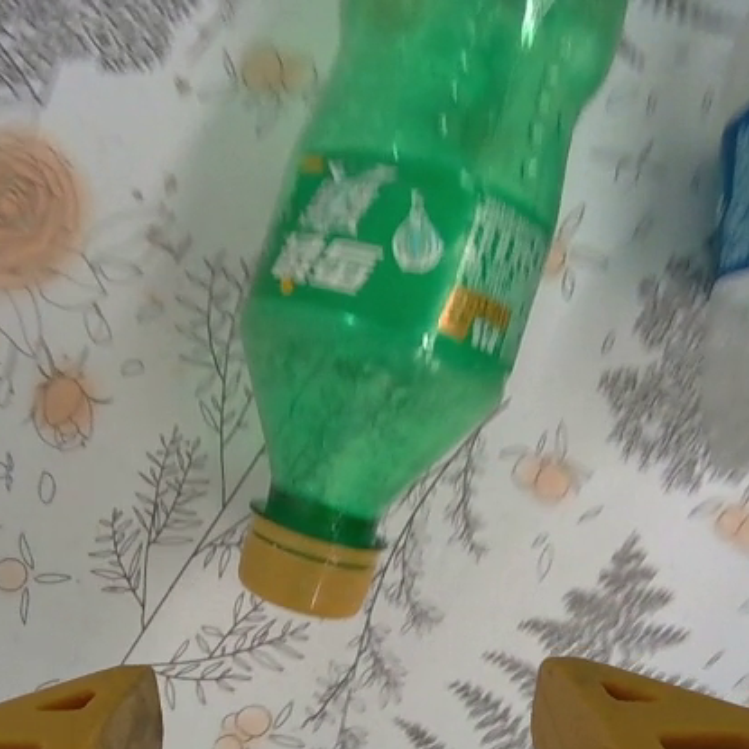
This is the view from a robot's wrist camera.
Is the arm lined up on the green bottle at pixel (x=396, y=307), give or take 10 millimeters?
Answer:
No
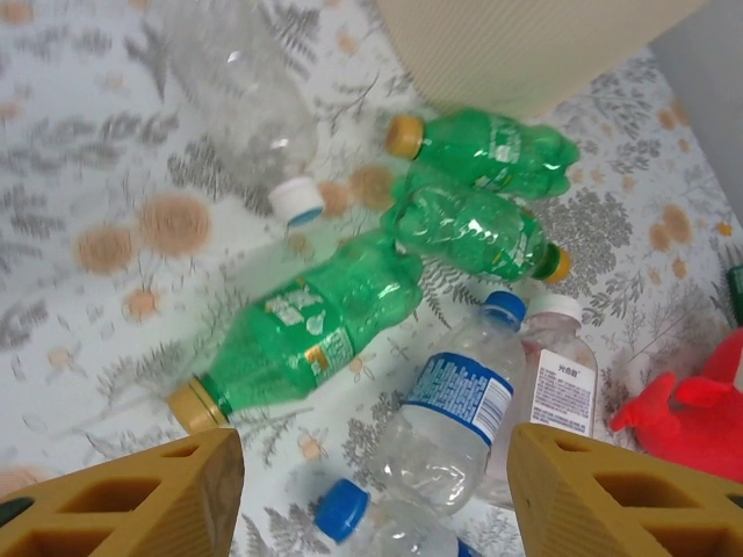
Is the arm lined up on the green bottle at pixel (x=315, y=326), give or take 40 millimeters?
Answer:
No
